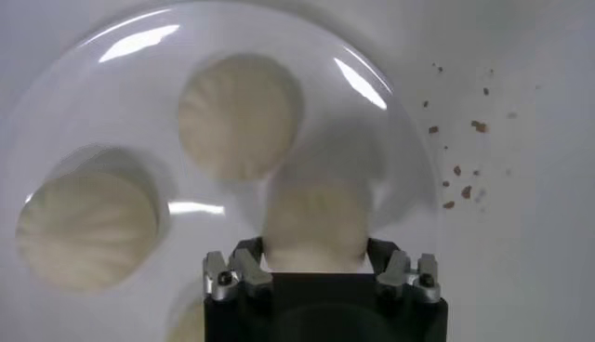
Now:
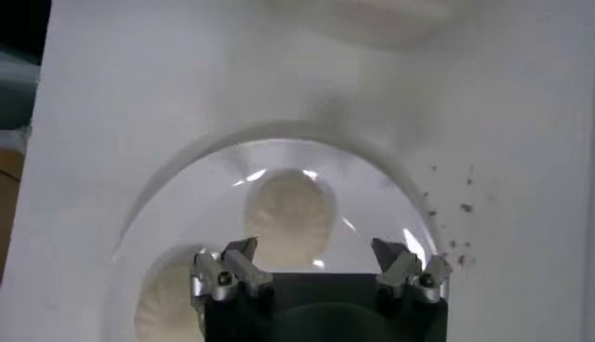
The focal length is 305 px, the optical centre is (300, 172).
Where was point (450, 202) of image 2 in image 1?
[458, 118]
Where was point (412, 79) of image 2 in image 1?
out of view
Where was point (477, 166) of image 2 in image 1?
[497, 73]
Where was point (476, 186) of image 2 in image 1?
[494, 97]
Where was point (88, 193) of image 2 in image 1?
out of view
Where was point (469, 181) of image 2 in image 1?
[486, 91]
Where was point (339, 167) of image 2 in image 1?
[314, 60]
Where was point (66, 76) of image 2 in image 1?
out of view
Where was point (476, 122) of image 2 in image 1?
[502, 13]
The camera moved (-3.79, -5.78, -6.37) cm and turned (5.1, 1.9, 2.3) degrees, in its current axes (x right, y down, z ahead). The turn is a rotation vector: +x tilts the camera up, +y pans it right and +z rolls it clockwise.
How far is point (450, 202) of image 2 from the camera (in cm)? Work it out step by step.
Match in image 1: (458, 118)
Lens distortion: small
Corrected for the turn = (458, 118) rotated by (-5.1, -1.9, -2.3) degrees = (442, 140)
Disparity in y = 140 − 202 = -62 px
Pixels from centre = 140 − 172 = -32 px
Depth = (focal length × move down − pixels from centre × move ahead) / disparity = (305 × (-5.78) − (-32) × (-6.37)) / (-62) = (-1762.9 − 203.84) / (-62) = -1966.74 / (-62) = 31.7 cm
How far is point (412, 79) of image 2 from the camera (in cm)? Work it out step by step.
Match in image 1: out of view, so can't triangulate
Estimated depth ≈ 31.5 cm
